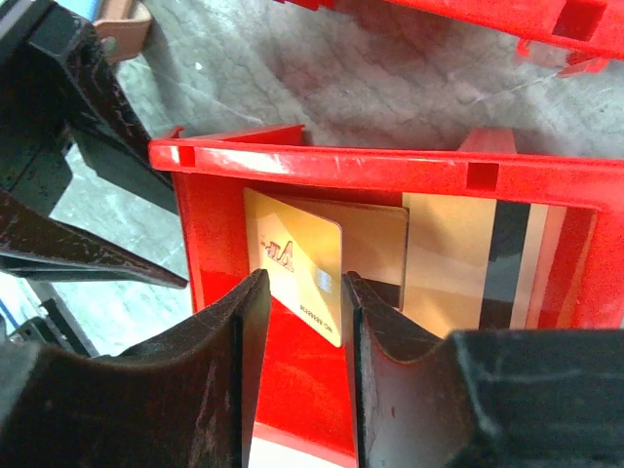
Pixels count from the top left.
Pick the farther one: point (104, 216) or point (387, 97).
Point (104, 216).
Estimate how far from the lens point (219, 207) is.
About 18 cm.
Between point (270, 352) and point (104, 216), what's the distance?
About 17 cm.
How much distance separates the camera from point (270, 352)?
About 19 cm.
